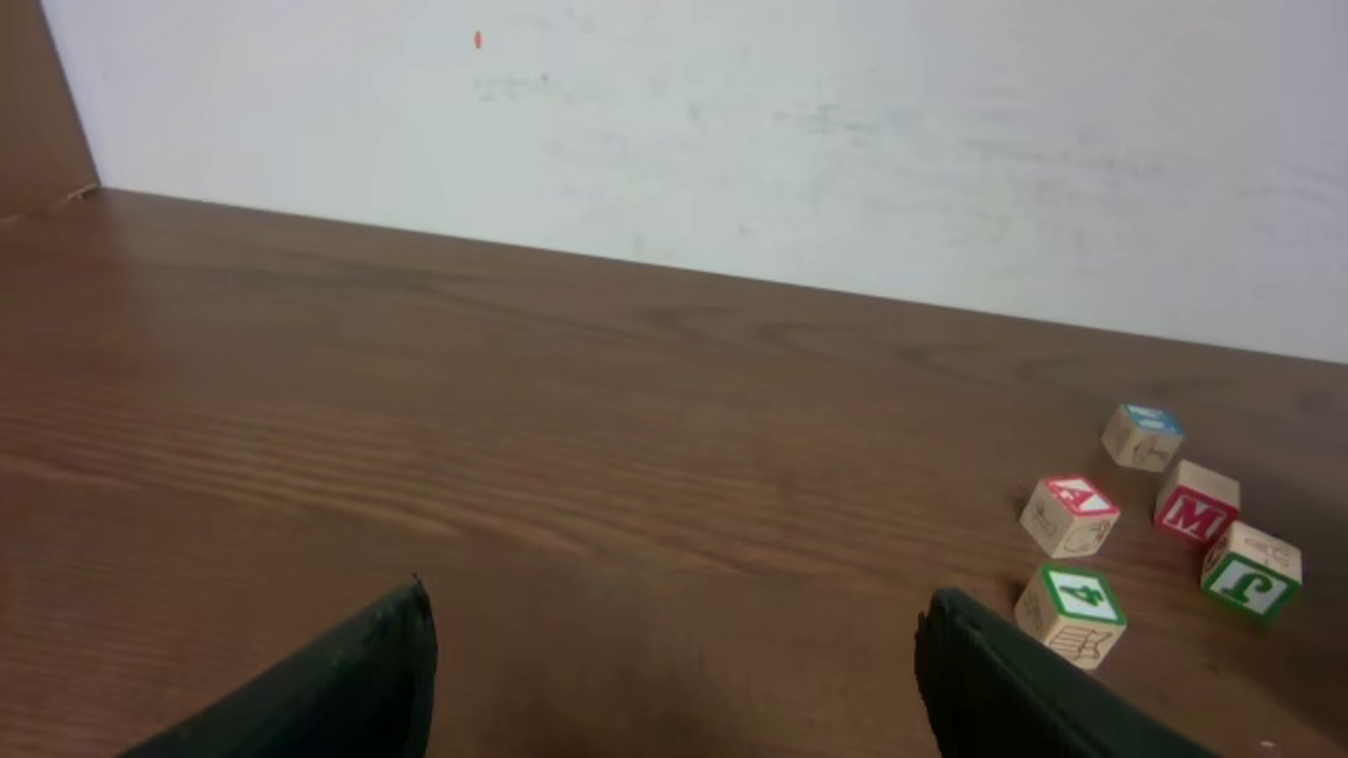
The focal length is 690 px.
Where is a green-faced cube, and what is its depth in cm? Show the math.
Location: (1252, 565)
Opposite edges: (1236, 607), (1269, 537)
Apparent size = √((1269 − 1236)² + (607 − 537)²) = 77 px
Real size ≈ 3.9 cm
Depth = focal length × real size ÷ apparent size = 690 × 3.9 ÷ 77 = 34.9 cm
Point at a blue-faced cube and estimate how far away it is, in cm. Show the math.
Location: (1144, 434)
Opposite edges: (1136, 468), (1148, 408)
Apparent size = √((1148 − 1136)² + (468 − 408)²) = 61 px
Real size ≈ 3.9 cm
Depth = focal length × real size ÷ apparent size = 690 × 3.9 ÷ 61 = 44.1 cm
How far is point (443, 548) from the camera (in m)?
0.315
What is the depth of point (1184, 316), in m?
0.595
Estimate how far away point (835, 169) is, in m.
0.556
